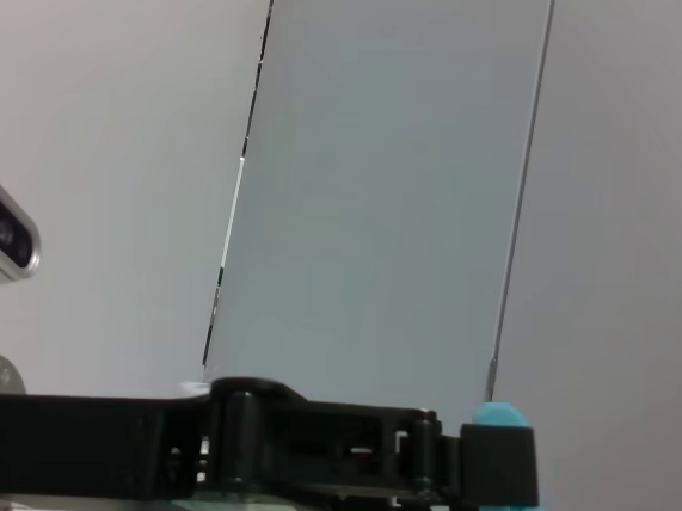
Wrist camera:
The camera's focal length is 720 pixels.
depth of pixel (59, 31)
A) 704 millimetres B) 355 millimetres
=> A
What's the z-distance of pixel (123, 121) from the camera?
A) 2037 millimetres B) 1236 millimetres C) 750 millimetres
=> C
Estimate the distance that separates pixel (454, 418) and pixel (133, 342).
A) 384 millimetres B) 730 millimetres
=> A
